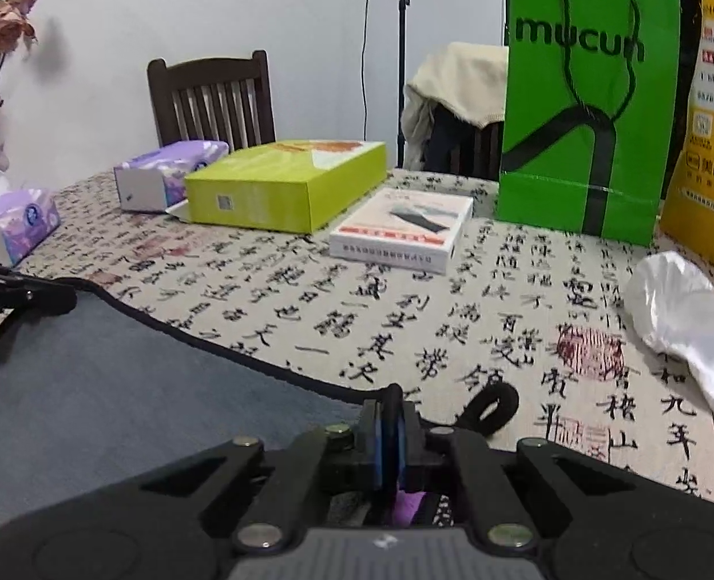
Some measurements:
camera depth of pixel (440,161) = 129.1 cm
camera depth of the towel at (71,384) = 21.0 cm
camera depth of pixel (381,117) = 168.3 cm
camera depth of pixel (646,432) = 16.9 cm
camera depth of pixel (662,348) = 20.7 cm
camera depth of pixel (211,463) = 7.7 cm
